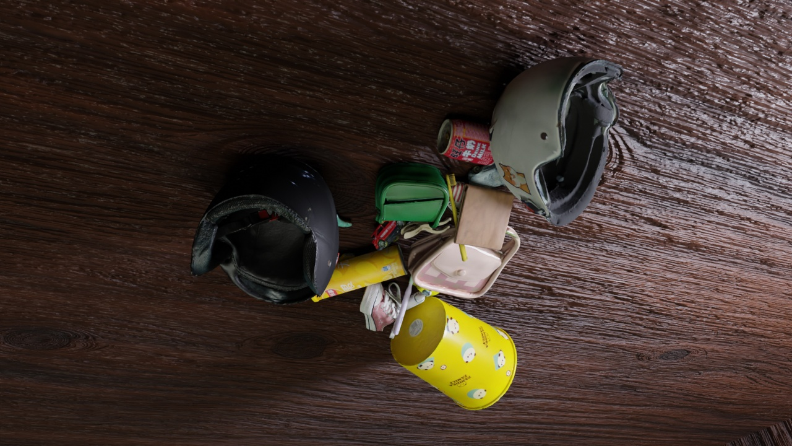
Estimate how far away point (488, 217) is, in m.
1.059
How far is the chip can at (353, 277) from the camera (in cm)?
122.8
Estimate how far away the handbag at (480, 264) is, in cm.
118.9
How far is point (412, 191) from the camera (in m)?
1.013
